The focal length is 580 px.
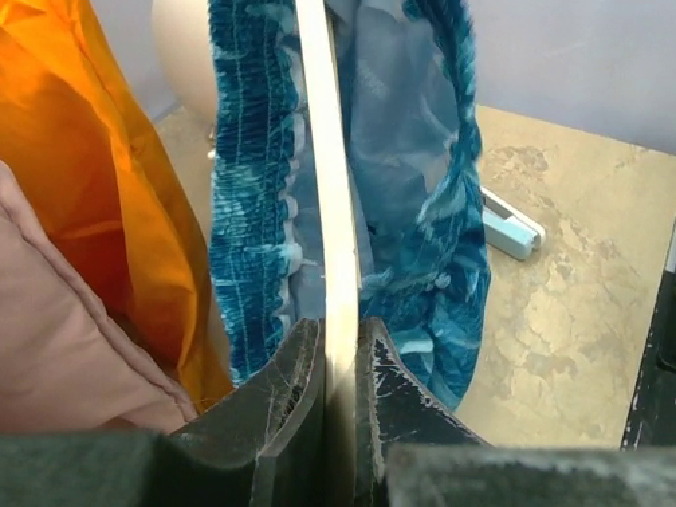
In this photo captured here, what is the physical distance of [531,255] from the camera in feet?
2.060

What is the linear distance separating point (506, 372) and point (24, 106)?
436 millimetres

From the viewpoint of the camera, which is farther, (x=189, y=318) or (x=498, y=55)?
(x=498, y=55)

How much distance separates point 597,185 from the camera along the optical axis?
70.2cm

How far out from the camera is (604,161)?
0.735 meters

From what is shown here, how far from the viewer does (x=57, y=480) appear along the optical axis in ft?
0.112

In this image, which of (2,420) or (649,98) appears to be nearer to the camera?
(2,420)

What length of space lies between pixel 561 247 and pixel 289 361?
1.921 ft

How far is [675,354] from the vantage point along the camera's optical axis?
51.6cm

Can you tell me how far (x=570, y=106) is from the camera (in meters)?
0.801

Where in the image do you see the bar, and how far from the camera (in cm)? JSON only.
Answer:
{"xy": [330, 149], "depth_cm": 12.2}

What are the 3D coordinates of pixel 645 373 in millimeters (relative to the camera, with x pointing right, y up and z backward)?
(283, -110, -514)

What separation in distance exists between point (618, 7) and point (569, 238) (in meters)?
0.302

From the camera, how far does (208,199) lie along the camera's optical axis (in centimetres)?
73.0

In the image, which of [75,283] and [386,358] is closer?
[386,358]

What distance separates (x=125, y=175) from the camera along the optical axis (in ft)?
0.943

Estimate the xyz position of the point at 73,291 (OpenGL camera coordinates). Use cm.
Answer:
(-11.0, -1.6, -24.7)

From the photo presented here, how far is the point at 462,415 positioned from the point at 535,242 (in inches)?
8.65
